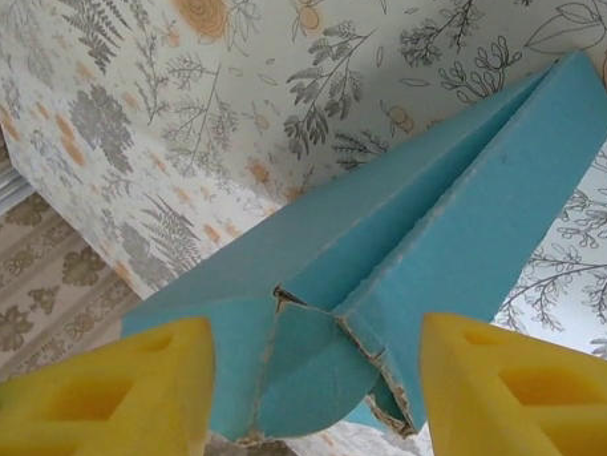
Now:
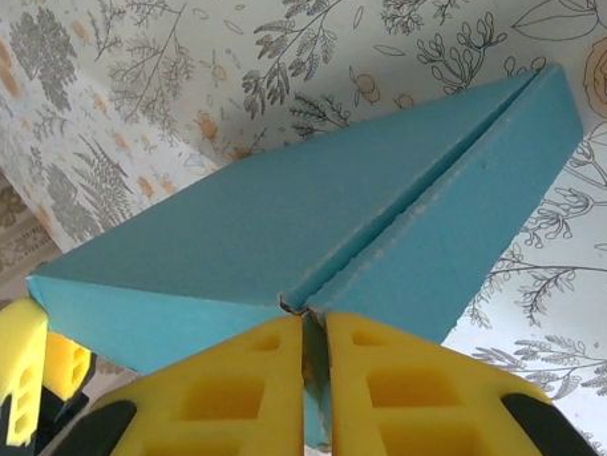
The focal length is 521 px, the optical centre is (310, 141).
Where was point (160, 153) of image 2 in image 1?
[219, 201]
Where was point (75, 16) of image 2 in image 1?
[124, 88]
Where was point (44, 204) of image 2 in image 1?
[121, 259]
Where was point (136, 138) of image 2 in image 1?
[195, 190]
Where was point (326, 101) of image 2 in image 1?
[364, 135]
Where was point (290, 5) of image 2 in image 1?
[315, 54]
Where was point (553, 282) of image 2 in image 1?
out of view
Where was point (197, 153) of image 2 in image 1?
[253, 197]
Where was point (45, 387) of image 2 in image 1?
hidden
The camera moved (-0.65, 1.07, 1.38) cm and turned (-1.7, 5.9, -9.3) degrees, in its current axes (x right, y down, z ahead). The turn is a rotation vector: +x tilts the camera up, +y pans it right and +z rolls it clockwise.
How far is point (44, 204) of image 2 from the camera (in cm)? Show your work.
Same point in image 1: (121, 259)
Lens distortion: small
Without the rotation = (121, 259) rotated by (1.7, -5.9, 9.3) degrees = (43, 210)
Shift in y = 210 - 204 = 6 px, too small to triangulate
Estimated depth: about 67.8 cm
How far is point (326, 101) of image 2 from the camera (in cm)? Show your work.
Same point in image 1: (364, 135)
Lens distortion: small
Without the rotation = (364, 135) rotated by (1.7, -5.9, 9.3) degrees = (312, 124)
Shift in y = 124 - 101 = 23 px
Pixels from centre = 124 - 141 = -17 px
Depth = (focal length * move down - pixels from centre * move ahead) / shift = (521 * 1.07 - (-17) * 1.38) / 23 = (557.47 - (-23.46)) / 23 = 580.93 / 23 = 25.3 cm
